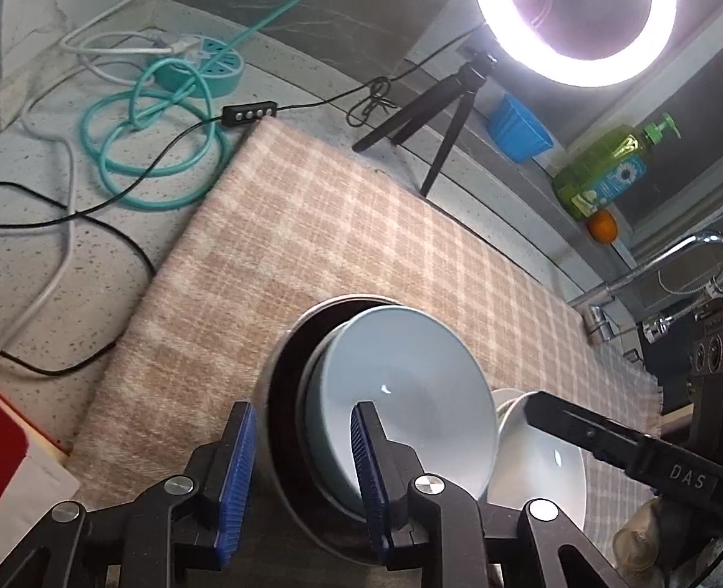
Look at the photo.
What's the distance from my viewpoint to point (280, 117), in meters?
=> 0.421
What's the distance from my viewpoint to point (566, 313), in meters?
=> 0.541
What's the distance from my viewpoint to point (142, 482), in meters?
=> 0.162
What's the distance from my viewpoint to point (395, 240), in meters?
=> 0.368
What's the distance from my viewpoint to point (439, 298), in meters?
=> 0.362
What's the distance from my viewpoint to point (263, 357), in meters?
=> 0.240
